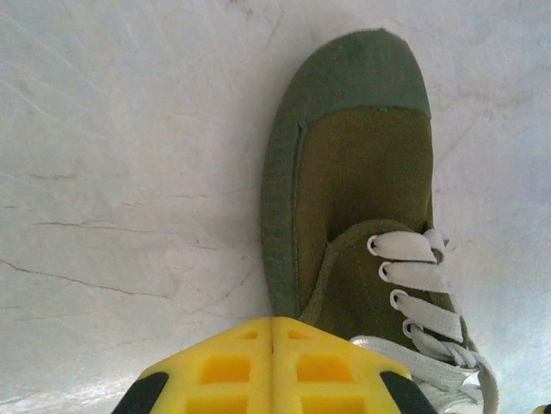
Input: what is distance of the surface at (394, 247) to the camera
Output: 13.4 cm
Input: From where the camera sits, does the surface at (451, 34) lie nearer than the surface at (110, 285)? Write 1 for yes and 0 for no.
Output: 0
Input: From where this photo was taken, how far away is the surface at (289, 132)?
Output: 13.8 cm
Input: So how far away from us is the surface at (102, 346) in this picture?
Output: 12.7 cm
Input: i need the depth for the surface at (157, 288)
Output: 13.8 cm
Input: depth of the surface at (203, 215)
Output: 14.7 cm
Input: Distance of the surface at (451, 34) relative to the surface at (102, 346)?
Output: 29.9 cm
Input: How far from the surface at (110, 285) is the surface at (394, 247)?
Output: 11.1 cm
